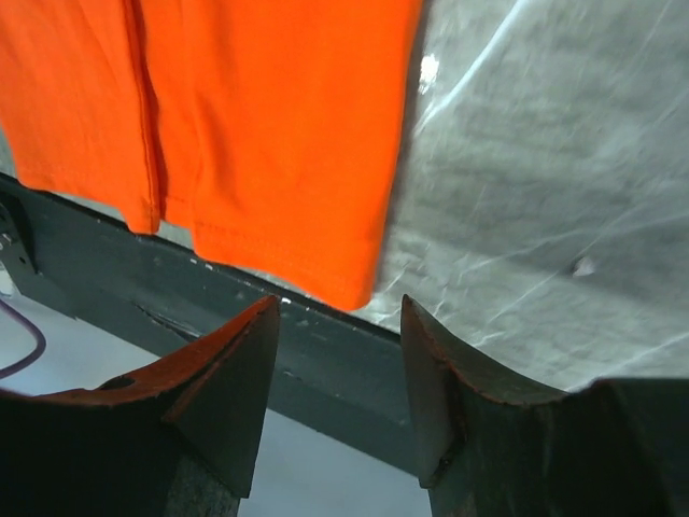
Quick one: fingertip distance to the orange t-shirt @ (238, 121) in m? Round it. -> My estimate: 0.09 meters.
